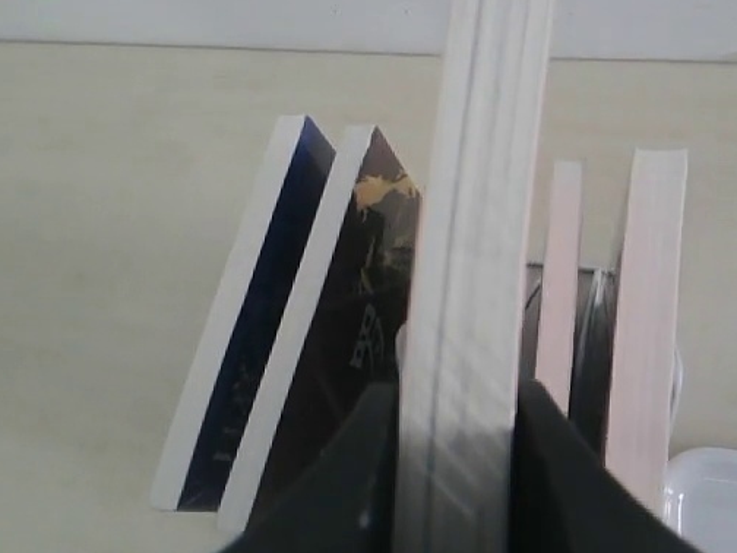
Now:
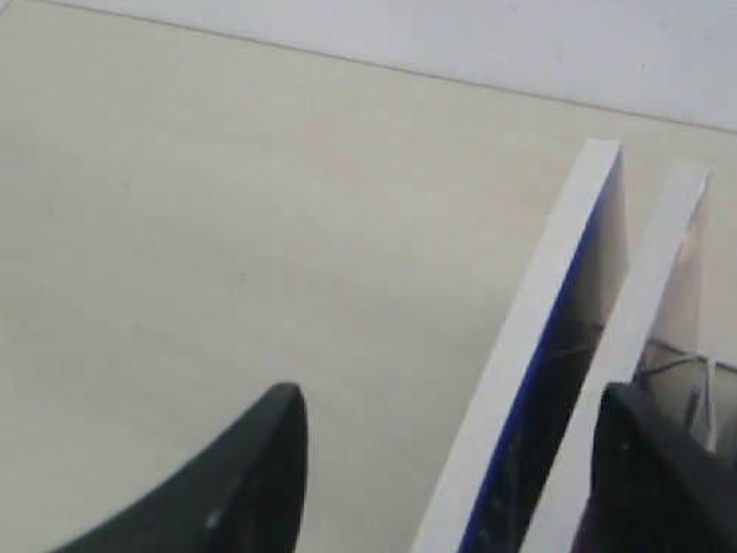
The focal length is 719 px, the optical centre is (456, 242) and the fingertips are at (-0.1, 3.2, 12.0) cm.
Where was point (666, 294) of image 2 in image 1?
[343, 231]
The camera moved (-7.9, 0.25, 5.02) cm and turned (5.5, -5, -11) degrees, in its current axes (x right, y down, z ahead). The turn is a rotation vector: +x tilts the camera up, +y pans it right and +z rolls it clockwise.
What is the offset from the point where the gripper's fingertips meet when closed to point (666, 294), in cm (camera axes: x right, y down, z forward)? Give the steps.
Match in image 1: (343, 231)
Lens distortion: small
With the camera's turn undone = (343, 231) rotated by (-5.5, 5, 11) degrees = (404, 284)
Shift in x = 404 - 666 = -262 px
Pixels from centre = 404 - 456 = -52 px
Depth = (focal length * move right - pixels from centre * move ahead) / shift = (719 * (-7.9) - (-52) * 5.02) / (-262) = (-5680.1 - (-261.04)) / (-262) = -5419.06 / (-262) = 20.7 cm
Right of the camera = (x - centre x) * depth / focal length = (666 - 456) * 20.7 / 719 = 6.0 cm
Down from the camera = (y - centre y) * depth / focal length = (294 - 242) * 20.7 / 719 = 1.5 cm
From the fingertips = (right, down, depth) - fingertips = (6.0, 1.5, 20.7) - (-0.1, 3.2, 12.0) = (6.1, -1.7, 8.7) cm
Would the fingertips close on that exact spot? no
